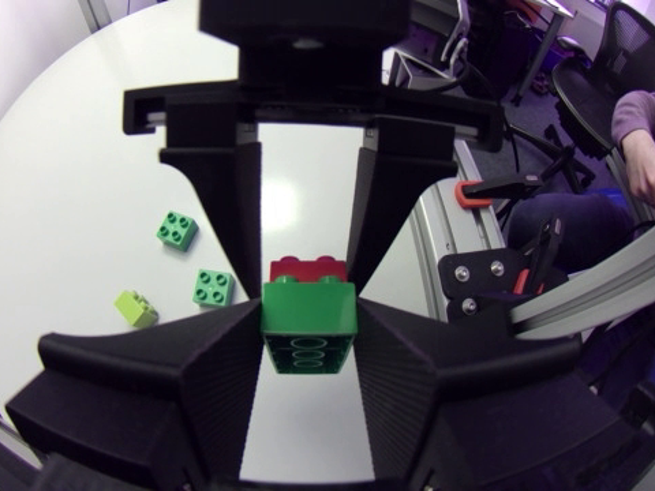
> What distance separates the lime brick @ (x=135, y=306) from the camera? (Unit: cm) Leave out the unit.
23.6
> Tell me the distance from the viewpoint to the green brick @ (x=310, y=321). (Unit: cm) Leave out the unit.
10.4
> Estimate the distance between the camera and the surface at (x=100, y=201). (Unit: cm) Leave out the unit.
31.0
